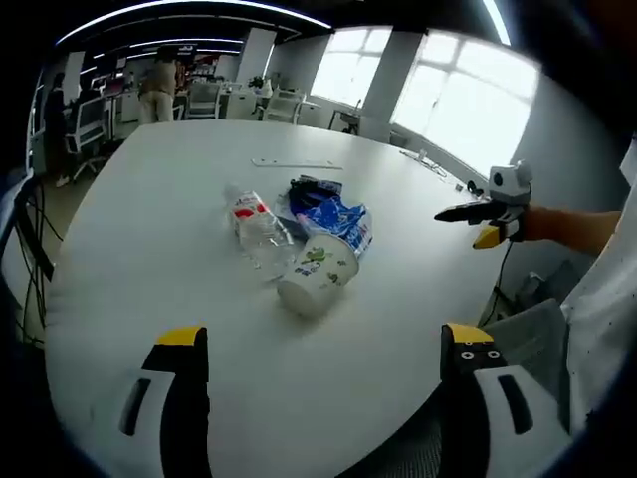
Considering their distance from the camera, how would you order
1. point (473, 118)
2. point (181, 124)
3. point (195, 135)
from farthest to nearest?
point (473, 118)
point (181, 124)
point (195, 135)

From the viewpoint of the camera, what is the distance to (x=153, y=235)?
0.229m

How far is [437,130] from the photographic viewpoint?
2.121 meters

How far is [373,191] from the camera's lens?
1.904ft

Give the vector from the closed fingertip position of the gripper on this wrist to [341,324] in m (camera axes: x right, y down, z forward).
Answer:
(0.023, 0.052, 0.106)

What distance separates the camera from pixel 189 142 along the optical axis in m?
0.508

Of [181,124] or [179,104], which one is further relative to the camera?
[179,104]

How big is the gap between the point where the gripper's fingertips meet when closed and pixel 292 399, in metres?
0.104

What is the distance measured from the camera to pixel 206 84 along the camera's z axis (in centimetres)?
192.1

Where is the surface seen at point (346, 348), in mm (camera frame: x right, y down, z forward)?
(25, 122, 207)

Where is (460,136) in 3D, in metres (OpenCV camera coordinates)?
(1.621, -1.188, 1.899)

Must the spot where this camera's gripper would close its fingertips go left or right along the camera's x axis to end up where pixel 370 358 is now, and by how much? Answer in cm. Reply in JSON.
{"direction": "right", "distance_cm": 5.5}

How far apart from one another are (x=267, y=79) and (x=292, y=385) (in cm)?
367.8

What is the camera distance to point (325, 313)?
9.30 inches

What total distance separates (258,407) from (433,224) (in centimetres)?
59.0

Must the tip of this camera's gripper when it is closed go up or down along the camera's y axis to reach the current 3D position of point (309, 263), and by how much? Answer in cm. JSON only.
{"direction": "up", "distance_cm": 2.3}

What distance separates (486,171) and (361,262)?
7.837 ft

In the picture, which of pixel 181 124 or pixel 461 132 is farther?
pixel 461 132

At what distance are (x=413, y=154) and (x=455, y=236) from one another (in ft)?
4.497

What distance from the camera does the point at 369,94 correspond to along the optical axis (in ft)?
8.860

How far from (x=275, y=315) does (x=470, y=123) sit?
2.726 meters

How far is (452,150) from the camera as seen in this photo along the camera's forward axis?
2.039 meters

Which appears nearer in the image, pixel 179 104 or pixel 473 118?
pixel 473 118

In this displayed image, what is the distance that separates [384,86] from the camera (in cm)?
246.2

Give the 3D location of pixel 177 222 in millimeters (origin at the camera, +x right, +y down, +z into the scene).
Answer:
(-226, -22, 265)

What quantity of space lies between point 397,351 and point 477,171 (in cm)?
246.0

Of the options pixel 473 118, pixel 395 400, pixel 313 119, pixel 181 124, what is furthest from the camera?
pixel 313 119
